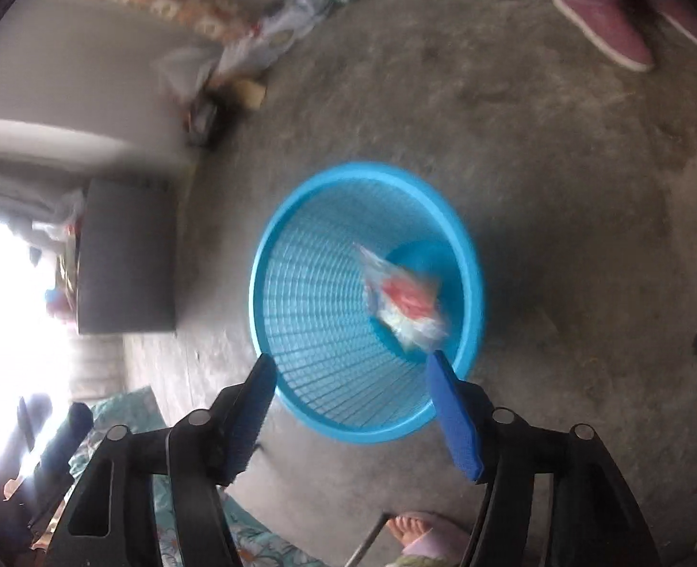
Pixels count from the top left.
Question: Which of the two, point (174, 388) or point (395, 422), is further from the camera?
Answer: Point (174, 388)

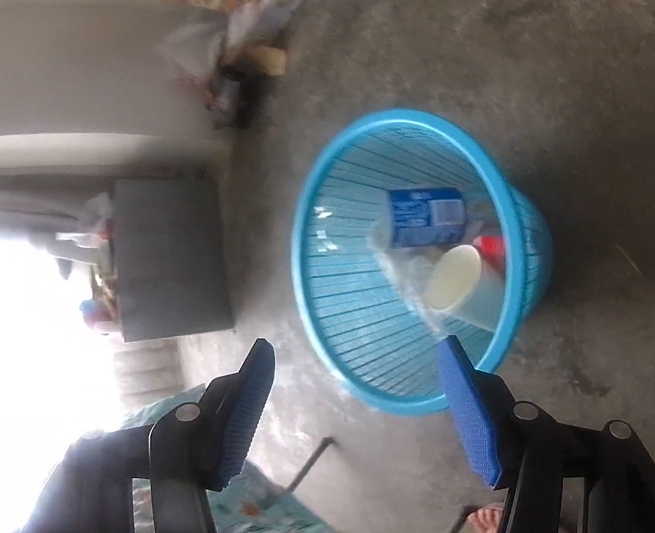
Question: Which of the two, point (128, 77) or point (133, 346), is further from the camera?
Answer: Point (133, 346)

